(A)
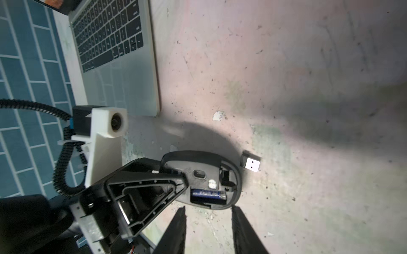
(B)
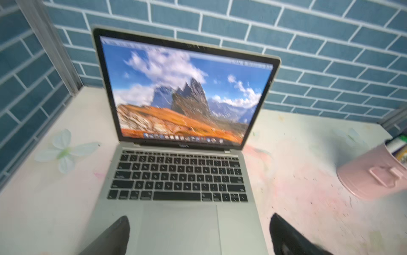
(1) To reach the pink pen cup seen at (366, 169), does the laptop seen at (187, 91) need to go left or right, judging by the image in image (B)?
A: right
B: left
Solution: A
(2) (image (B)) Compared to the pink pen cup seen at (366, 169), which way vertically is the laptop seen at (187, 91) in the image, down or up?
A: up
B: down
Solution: A
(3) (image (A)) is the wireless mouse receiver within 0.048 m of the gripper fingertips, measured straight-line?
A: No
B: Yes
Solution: A
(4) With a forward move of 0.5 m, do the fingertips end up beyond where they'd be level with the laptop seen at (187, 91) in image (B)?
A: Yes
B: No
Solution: A
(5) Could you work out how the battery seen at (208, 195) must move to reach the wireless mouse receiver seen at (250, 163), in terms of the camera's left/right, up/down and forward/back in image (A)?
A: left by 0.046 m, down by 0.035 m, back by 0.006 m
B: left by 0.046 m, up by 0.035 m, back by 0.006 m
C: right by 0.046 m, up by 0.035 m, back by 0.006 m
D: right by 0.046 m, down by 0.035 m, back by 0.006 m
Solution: C
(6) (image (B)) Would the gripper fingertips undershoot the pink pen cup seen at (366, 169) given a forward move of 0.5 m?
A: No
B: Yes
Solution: A
